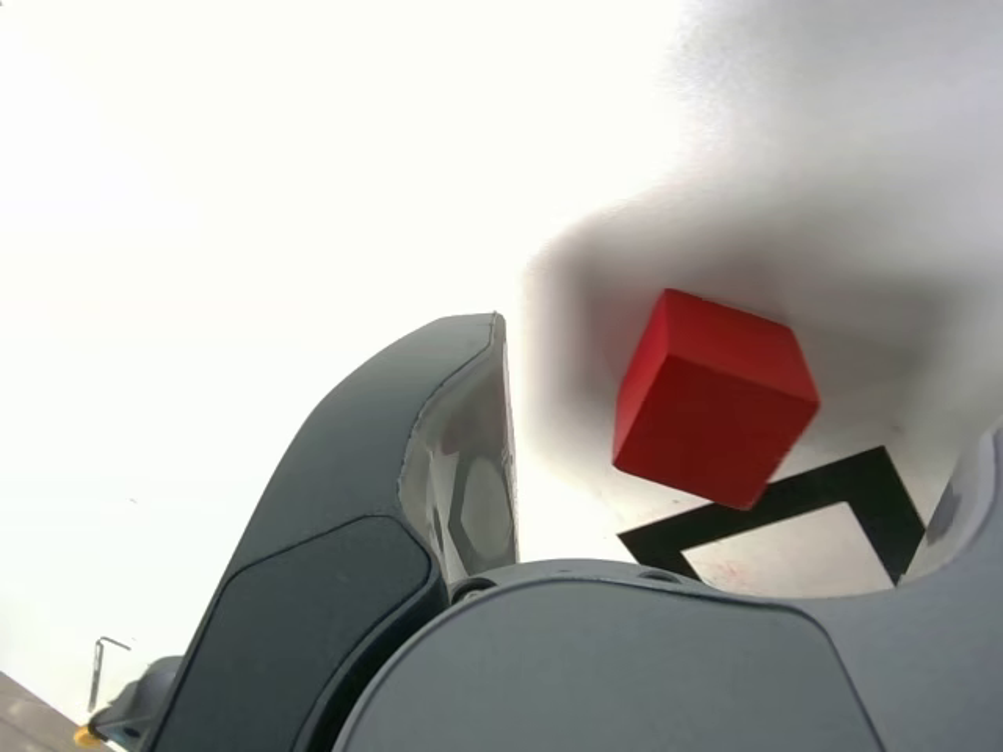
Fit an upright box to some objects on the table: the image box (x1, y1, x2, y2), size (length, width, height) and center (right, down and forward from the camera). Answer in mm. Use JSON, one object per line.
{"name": "red cube", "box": [613, 290, 820, 509], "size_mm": [42, 40, 41], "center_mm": [57, 4, 175]}

